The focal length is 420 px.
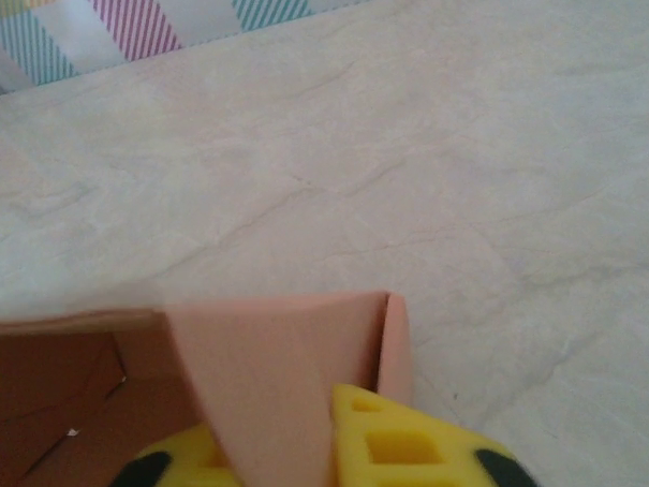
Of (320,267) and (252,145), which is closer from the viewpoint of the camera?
(320,267)

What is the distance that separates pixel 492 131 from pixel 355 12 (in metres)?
0.241

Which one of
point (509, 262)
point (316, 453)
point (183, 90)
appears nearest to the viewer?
point (316, 453)

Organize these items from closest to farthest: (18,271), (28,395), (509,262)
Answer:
1. (28,395)
2. (509,262)
3. (18,271)

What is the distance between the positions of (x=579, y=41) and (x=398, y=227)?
0.192 meters

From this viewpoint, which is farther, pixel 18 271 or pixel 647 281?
pixel 18 271

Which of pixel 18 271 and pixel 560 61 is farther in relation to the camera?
pixel 18 271

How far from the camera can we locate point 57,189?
0.371m

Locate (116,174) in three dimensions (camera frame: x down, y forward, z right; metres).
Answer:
(-0.059, 0.356, -0.179)

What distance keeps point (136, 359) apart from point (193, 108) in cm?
26.4

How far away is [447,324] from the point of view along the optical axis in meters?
0.188

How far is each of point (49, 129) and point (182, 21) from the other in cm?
19.9

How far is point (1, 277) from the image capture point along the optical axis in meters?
0.311

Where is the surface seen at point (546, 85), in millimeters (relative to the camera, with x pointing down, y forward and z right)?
(-100, 269, 141)

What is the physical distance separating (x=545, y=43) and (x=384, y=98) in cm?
11.6

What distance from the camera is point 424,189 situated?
24.2cm

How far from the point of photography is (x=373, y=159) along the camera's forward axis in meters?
0.271

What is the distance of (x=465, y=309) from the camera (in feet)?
0.622

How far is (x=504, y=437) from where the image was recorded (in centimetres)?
15.4

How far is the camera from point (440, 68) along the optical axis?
12.40 inches

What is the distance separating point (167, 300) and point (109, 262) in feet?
0.229

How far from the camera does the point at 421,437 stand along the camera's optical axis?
70mm

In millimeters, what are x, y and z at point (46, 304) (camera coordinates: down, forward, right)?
(41, 276, -187)
